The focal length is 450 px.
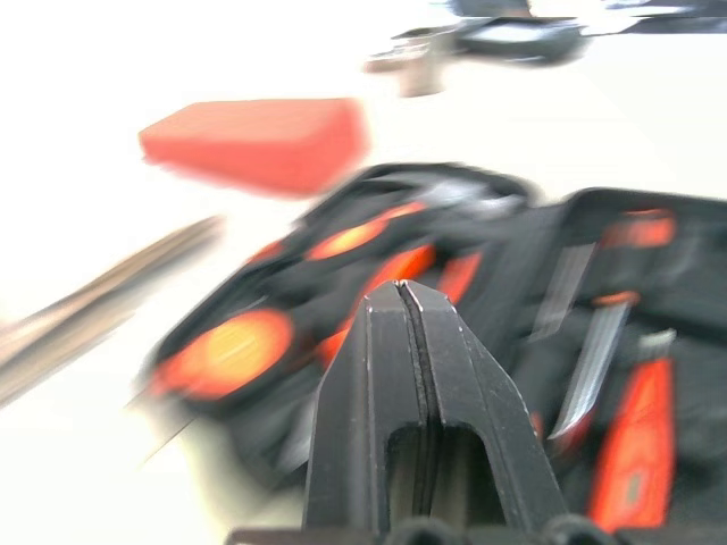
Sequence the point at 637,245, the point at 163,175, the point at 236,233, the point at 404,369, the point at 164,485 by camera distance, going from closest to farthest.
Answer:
1. the point at 404,369
2. the point at 164,485
3. the point at 637,245
4. the point at 236,233
5. the point at 163,175

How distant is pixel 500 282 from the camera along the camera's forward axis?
0.220 metres

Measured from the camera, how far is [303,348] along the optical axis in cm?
21.2

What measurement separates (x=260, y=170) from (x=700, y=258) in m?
0.316

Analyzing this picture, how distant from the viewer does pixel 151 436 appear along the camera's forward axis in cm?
21.9

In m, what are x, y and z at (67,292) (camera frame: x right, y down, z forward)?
(-0.191, 0.011, 0.288)

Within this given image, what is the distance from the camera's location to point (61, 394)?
24.8 cm

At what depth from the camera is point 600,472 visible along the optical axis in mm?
153

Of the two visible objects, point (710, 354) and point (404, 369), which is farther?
point (710, 354)

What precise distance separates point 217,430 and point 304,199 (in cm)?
24.6

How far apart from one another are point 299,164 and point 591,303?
258 millimetres

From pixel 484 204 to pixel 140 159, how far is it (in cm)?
35.4

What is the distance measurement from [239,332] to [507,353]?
12.4 cm

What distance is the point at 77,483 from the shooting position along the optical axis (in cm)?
20.4

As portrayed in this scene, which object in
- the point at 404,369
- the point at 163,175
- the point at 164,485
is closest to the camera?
the point at 404,369

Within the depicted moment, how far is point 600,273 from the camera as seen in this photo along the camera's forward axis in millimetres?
223

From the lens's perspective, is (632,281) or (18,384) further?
(18,384)

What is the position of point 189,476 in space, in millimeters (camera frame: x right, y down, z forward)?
(-77, 90, 199)

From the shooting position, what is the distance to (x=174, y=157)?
1.386ft

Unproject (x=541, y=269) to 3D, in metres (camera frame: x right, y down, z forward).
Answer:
(0.094, -0.003, 0.234)

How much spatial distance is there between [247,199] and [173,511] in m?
0.271

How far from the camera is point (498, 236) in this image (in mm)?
254

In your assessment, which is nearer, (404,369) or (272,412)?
(404,369)
